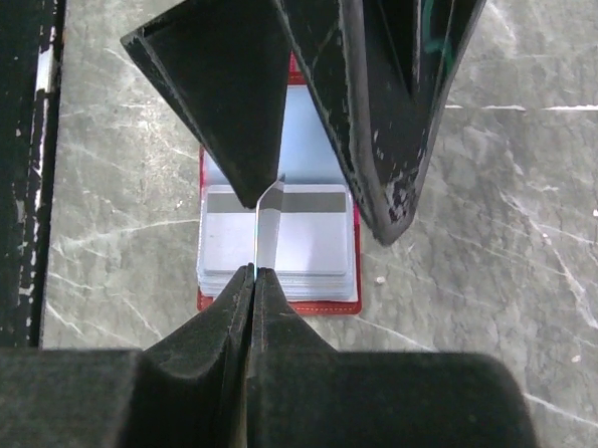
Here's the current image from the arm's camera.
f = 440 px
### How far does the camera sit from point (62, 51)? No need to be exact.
about 0.30 metres

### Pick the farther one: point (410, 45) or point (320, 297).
point (320, 297)

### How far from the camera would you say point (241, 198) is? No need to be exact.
about 0.17 metres

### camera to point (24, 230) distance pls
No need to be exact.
about 0.29 metres

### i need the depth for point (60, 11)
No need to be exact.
about 0.30 metres

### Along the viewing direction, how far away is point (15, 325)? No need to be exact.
about 0.28 metres

